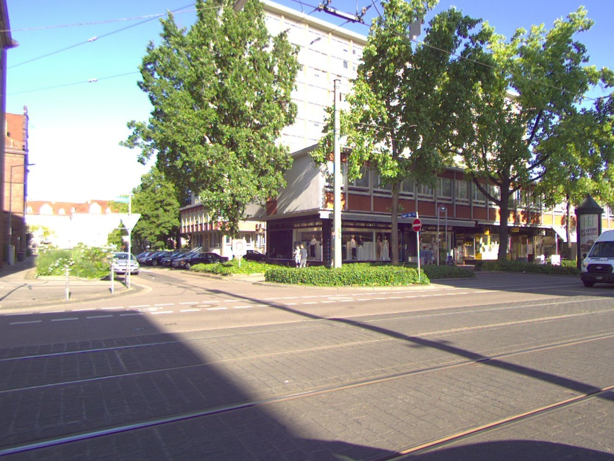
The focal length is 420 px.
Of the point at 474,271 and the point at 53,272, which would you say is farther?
the point at 474,271

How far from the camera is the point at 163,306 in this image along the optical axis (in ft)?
40.5

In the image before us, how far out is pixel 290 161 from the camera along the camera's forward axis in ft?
98.7

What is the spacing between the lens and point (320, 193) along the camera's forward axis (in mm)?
27261

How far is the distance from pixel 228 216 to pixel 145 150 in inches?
285

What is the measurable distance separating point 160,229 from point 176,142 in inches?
2209

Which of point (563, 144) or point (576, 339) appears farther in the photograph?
point (563, 144)

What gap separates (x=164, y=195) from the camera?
77.5 m

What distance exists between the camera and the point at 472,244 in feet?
131

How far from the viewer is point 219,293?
635 inches

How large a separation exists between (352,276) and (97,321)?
1131 centimetres

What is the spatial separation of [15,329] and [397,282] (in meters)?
14.3

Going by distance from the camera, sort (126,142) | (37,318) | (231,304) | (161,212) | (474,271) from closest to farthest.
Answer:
1. (37,318)
2. (231,304)
3. (474,271)
4. (126,142)
5. (161,212)

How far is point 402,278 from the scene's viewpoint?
19.0m

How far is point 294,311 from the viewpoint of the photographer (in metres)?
10.9

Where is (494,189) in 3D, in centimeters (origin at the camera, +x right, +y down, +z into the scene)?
(1397, -295, 3090)

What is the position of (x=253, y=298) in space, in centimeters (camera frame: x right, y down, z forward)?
(-181, 222, 1413)

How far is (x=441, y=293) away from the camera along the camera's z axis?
15344 millimetres

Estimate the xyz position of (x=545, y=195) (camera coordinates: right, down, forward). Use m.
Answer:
(21.15, -2.94, 36.64)

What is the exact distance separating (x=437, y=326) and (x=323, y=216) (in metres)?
22.1

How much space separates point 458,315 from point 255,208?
87.8 ft

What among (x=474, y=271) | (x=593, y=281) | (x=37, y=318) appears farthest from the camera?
(x=474, y=271)

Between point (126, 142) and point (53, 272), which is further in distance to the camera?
point (126, 142)
